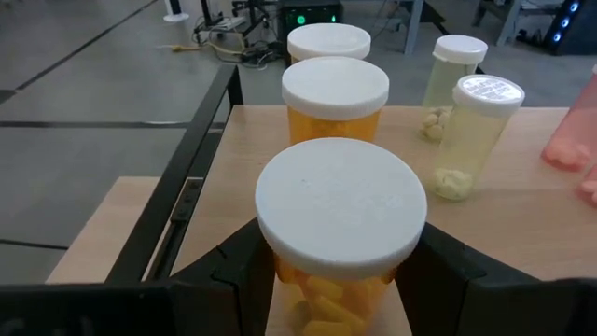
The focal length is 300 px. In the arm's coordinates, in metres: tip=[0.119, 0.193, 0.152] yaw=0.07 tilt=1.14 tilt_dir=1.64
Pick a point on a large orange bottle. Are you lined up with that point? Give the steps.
Large orange bottle: at (338, 237)
Where the gripper would land if lowered vertically: (329, 223)
Offset right in the image ~ -0.002 m
Offset up in the image ~ -0.026 m
Image right, in the arm's axes = (cos(yaw), sin(yaw)) = (cos(0.07), sin(0.07)) = (0.998, 0.070)
Image up, in the arm's axes = (-sin(yaw), cos(yaw)) = (-0.070, 0.998)
Move = offset right * image right + offset up * image up = -0.002 * (0.998, 0.070) + (-0.026) * (-0.070, 0.998) = (0.000, -0.026) m
New position = tip + move = (0.119, 0.193) + (0.000, -0.026) = (0.119, 0.167) m
Distance to move = sqrt(0.000**2 + (-0.026)**2) = 0.026 m
Lined up (within 0.02 m)? 0.026 >= 0.02, so no
